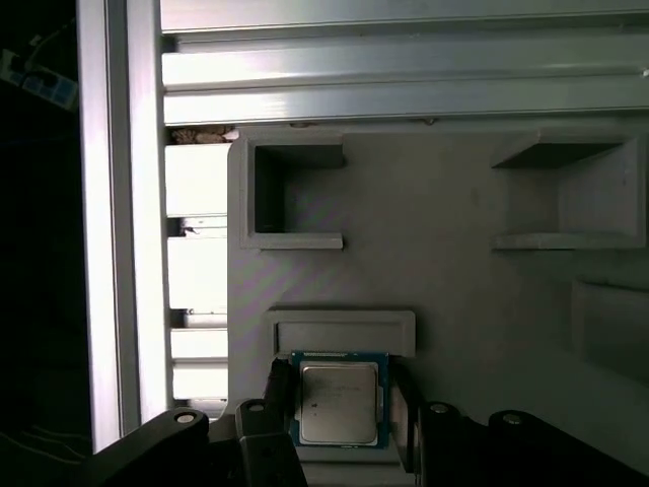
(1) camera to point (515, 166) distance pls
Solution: 15.7 cm
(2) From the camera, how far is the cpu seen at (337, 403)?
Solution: 15.1 cm
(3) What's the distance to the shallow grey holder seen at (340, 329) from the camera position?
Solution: 15.6 cm
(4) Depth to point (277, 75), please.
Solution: 17.2 cm
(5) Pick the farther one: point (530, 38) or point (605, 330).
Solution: Point (530, 38)
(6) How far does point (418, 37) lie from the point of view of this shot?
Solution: 17.1 cm
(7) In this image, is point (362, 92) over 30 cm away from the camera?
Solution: No
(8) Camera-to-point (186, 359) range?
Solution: 17.7 cm
